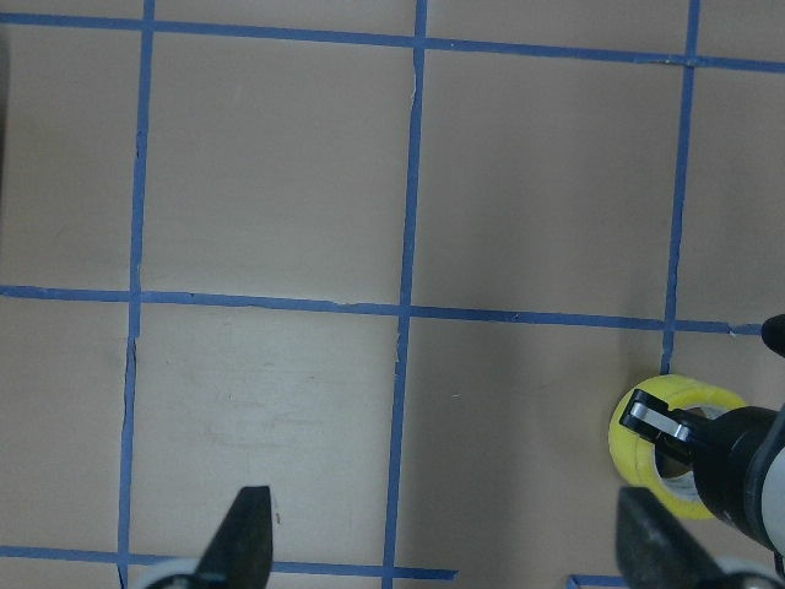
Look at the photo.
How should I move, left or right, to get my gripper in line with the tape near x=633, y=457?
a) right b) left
a

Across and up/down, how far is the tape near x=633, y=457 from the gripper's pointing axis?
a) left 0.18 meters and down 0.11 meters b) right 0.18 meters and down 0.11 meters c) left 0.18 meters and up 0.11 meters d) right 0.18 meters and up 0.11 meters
b

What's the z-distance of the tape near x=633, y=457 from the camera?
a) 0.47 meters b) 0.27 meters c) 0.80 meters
a

